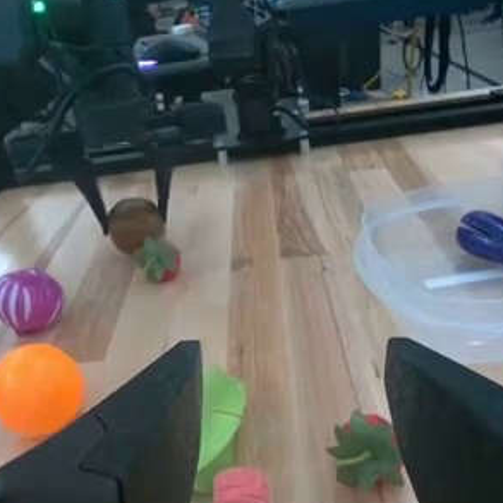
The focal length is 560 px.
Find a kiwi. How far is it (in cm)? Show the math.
Location: (134, 220)
Edge pixels: (110, 237), (157, 209)
Size in pixels = √((157 − 110)² + (237 − 209)²) = 55 px
Physical size ≈ 4.9 cm
Depth = focal length × physical size / size in pixels = 560 × 4.9 / 55 = 49.9 cm
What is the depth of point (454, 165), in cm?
61.3
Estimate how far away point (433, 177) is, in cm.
59.2
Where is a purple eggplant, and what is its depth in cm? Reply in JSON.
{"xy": [493, 241], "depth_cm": 40.1}
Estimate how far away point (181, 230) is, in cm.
56.1
